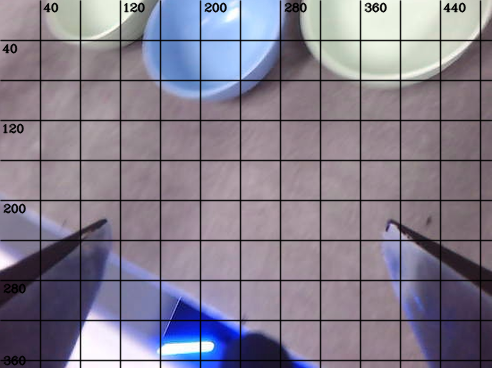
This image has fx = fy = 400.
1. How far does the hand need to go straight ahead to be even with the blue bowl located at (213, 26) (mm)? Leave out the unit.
321
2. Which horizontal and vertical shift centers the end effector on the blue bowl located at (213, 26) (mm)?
left by 36, up by 43
